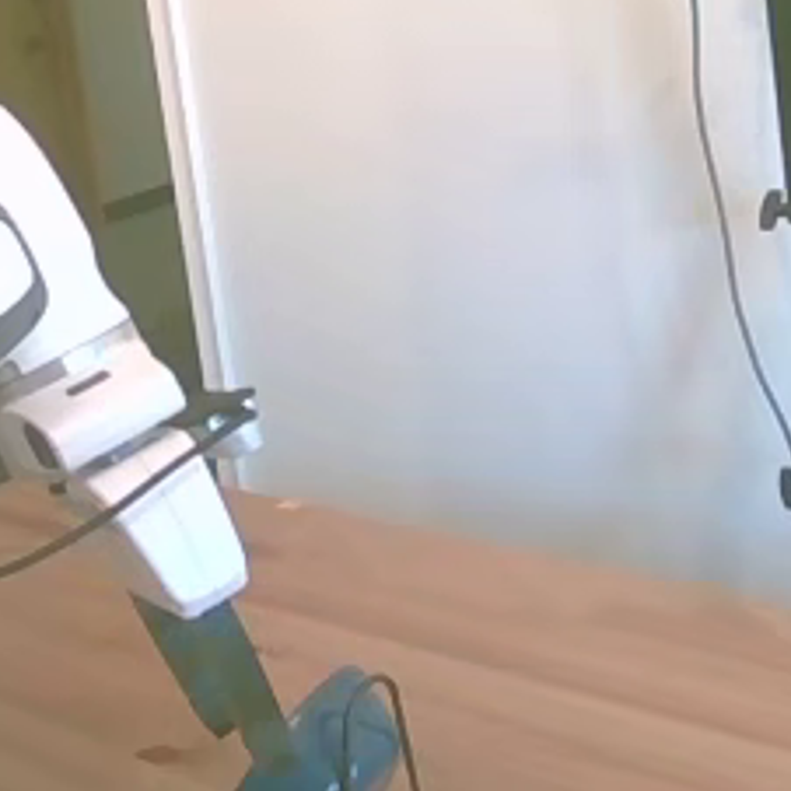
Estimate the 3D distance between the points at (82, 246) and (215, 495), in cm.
14.4
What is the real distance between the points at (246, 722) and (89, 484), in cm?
14.3
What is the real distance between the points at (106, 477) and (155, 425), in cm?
3.2
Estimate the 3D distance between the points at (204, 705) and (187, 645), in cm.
3.3
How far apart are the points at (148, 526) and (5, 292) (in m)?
0.119
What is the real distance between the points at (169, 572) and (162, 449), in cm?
5.3
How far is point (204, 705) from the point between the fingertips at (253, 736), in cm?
4.4
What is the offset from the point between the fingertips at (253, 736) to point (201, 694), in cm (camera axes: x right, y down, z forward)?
-2.9, -1.2, 3.4
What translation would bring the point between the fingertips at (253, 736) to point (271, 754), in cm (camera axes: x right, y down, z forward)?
0.9, -0.7, -4.7
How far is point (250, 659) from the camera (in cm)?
64.5
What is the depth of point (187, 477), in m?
0.602
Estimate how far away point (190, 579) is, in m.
0.594
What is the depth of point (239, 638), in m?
0.642
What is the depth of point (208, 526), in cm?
60.0
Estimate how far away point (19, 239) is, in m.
0.613
